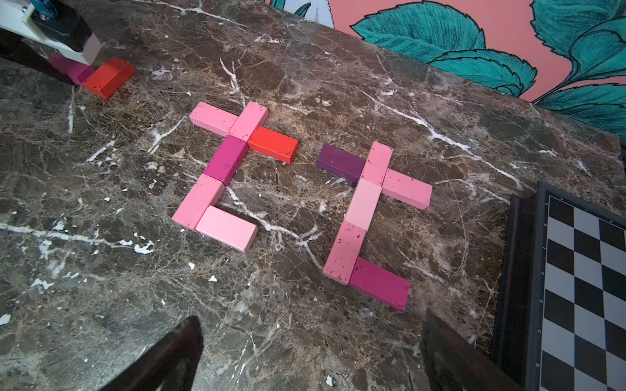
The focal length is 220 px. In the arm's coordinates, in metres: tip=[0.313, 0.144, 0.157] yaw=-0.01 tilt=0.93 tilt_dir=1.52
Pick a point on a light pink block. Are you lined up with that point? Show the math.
Light pink block: pixel (203, 196)
Spot straight below the gripper: (302, 322)
Offset right in the image: about -0.119 m
Offset up in the image: about 0.120 m
Image right, in the arm's axes = (cos(yaw), sin(yaw)) = (cos(-0.01), sin(-0.01)) = (1.000, -0.010)
Image up, in the arm's axes = (-sin(yaw), cos(yaw)) = (0.010, 1.000)
Move = offset right * image right + offset up * image up = -0.119 * (1.000, -0.010) + 0.120 * (0.010, 1.000) = (-0.118, 0.121) m
Goal = tip + move = (0.313, 0.144) + (-0.118, 0.121) = (0.195, 0.265) m
Length of the move = sqrt((-0.118)^2 + 0.121^2) = 0.169 m
Lined up (within 0.02 m)? 0.169 >= 0.02, so no
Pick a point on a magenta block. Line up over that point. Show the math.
Magenta block: pixel (231, 152)
Spot straight below the gripper: (302, 322)
Offset right in the image: about -0.096 m
Offset up in the image: about 0.178 m
Image right, in the arm's axes = (cos(yaw), sin(yaw)) = (cos(-0.01), sin(-0.01)) = (1.000, -0.010)
Image up, in the arm's axes = (-sin(yaw), cos(yaw)) = (0.010, 1.000)
Move = offset right * image right + offset up * image up = -0.096 * (1.000, -0.010) + 0.178 * (0.010, 1.000) = (-0.094, 0.179) m
Goal = tip + move = (0.313, 0.144) + (-0.094, 0.179) = (0.219, 0.323) m
Length of the move = sqrt((-0.094)^2 + 0.179^2) = 0.202 m
Lined up already (within 0.02 m)? 0.202 >= 0.02, so no
